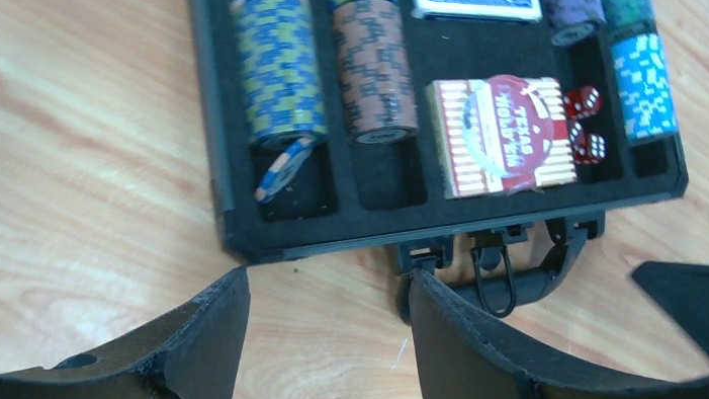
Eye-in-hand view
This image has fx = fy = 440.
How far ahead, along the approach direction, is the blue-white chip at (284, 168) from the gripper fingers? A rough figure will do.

7 cm.

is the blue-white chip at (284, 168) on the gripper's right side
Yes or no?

No.

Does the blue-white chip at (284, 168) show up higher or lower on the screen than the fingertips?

Higher.

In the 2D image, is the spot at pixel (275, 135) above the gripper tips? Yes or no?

Yes.

